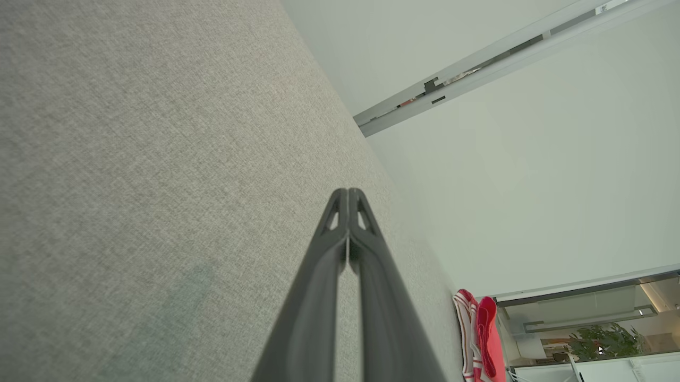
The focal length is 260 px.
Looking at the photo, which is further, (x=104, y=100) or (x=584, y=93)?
(x=584, y=93)

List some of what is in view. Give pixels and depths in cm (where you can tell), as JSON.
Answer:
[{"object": "garment", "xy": [480, 335], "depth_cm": 46.0}, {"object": "green plant", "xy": [603, 341]}]

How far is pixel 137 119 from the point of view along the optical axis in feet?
0.452

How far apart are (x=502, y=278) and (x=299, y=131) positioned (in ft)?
3.843

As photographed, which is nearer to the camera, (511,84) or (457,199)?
(511,84)

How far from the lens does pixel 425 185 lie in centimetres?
83.2

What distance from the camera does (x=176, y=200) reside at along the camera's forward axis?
143mm

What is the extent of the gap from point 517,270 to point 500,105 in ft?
2.402

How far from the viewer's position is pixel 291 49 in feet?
1.034

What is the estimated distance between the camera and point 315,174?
0.840 feet

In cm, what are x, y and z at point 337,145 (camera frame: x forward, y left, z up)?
(31.9, 0.3, 4.6)

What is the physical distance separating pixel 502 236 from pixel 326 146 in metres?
0.892

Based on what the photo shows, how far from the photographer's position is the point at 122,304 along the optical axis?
112mm

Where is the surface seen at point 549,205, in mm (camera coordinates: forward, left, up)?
(803, -668, -74)

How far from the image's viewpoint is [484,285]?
1.109 meters

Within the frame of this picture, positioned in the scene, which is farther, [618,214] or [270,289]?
[618,214]

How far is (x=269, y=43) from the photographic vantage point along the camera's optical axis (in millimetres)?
272

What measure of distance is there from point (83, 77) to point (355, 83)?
0.612 meters
